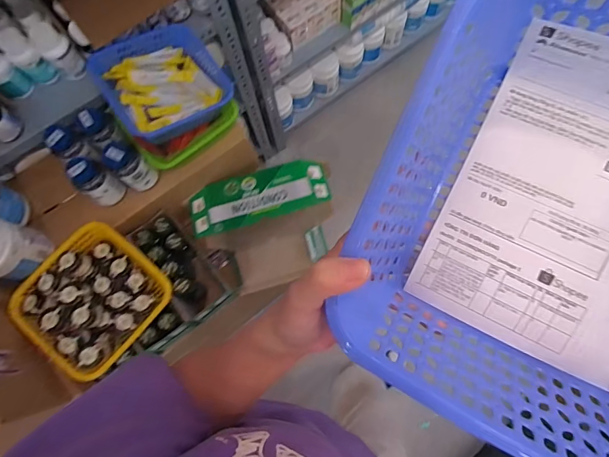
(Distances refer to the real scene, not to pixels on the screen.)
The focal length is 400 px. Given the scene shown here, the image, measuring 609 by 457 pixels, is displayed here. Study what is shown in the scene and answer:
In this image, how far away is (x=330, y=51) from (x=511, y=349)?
4.048 feet

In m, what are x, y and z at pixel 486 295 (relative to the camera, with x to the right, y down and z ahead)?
(0.121, 0.044, 0.258)

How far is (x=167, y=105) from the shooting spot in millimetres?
768

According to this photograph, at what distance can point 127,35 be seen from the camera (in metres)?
0.767

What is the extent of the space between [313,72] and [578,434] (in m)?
1.282

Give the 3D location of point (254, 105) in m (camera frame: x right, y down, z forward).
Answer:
(-0.140, -0.351, 1.154)

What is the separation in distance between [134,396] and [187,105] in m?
0.584

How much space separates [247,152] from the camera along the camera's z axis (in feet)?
3.042

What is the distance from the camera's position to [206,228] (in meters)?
0.870

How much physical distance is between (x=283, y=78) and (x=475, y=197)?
1.024 meters

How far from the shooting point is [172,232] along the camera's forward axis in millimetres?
860

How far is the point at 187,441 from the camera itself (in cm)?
28.0

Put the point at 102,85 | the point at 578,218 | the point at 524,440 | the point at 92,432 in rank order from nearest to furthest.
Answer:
the point at 524,440 < the point at 578,218 < the point at 92,432 < the point at 102,85

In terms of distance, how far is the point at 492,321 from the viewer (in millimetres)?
259

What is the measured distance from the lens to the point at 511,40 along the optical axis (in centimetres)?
22.4

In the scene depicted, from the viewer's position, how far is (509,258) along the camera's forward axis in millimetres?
252

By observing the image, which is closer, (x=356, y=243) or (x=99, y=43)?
(x=356, y=243)

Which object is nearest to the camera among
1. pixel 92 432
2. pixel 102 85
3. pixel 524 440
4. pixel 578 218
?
pixel 524 440

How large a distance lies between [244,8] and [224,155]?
0.315m

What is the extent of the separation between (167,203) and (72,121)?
224 millimetres

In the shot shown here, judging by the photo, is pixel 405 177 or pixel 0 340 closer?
pixel 405 177

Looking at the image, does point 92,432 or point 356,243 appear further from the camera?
point 92,432

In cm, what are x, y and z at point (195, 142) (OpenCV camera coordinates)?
(-21.5, -17.0, 81.2)
